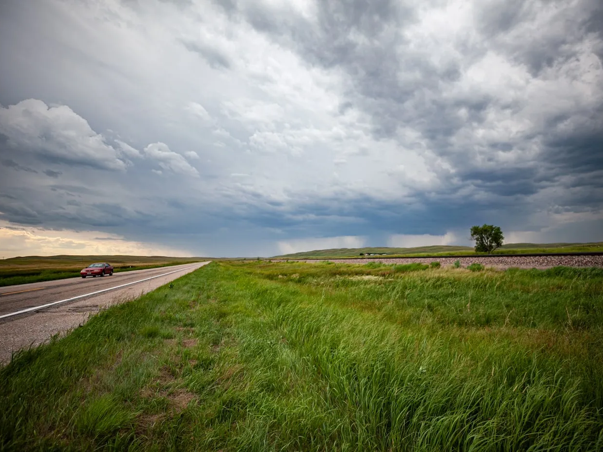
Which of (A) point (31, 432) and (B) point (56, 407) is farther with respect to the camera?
(B) point (56, 407)

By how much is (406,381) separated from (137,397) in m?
3.23

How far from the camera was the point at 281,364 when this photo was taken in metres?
4.08

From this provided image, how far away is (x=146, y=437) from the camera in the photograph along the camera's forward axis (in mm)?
2408

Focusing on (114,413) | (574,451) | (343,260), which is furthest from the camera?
(343,260)

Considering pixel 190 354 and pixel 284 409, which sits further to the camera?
pixel 190 354

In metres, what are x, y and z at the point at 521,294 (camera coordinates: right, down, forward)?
(8.26, 2.62, 9.70)

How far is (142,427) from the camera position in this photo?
2.64m

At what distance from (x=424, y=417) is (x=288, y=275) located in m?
21.6

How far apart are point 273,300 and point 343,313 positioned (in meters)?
3.17

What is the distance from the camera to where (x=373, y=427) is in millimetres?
2533

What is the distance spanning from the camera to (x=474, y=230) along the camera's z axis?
208ft

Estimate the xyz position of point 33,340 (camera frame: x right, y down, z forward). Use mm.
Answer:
(-5545, 2407, 5357)

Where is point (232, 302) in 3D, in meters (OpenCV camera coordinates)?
(-2.58, 2.90, 9.68)

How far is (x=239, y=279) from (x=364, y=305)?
1269cm

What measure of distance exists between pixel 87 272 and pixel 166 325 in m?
30.4

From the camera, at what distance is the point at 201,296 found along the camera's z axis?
11276 mm

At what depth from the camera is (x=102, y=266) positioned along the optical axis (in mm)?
30960

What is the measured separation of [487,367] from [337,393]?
227 cm

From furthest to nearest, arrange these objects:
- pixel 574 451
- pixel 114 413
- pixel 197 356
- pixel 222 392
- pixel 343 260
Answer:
pixel 343 260, pixel 197 356, pixel 222 392, pixel 114 413, pixel 574 451

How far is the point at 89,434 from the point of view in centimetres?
241

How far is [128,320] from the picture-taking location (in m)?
6.57

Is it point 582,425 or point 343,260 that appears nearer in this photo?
point 582,425
